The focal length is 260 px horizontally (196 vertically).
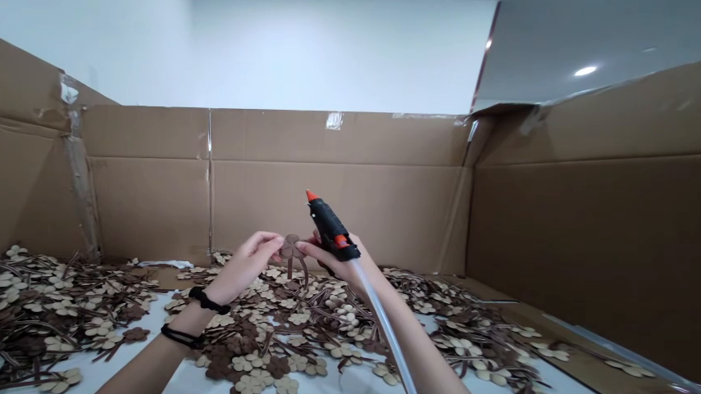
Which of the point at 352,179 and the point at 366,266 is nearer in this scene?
the point at 366,266

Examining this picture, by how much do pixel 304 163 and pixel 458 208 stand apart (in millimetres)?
497

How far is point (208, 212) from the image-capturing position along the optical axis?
2.213ft

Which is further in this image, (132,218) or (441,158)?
(441,158)

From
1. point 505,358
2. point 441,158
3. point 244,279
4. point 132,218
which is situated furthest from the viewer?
point 441,158

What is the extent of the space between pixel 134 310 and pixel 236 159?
1.797 feet

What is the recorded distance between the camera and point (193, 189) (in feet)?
2.163

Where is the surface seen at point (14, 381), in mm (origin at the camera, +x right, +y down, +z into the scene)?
(-428, 322, 176)

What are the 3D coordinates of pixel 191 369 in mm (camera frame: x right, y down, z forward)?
(-223, 341, 290)

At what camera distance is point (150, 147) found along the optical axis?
60.0 cm

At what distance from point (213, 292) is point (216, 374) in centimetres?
21.0

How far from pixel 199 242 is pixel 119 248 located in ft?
0.850

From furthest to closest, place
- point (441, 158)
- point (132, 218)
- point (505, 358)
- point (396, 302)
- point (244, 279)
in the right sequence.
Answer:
point (441, 158), point (132, 218), point (505, 358), point (396, 302), point (244, 279)

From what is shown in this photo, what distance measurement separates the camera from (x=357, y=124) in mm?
773

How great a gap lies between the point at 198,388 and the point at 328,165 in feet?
2.274

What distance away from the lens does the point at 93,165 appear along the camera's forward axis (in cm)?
54.9

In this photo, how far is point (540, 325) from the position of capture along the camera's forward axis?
0.646 metres

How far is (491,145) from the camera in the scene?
2.836 feet

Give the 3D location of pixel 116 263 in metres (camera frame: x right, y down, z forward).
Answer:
(-0.711, 0.269, 0.590)

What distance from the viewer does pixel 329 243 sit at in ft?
0.970

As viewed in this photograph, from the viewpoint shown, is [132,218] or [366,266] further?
[132,218]

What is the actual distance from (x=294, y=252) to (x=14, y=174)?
61.8cm

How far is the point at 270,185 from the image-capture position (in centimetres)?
72.5
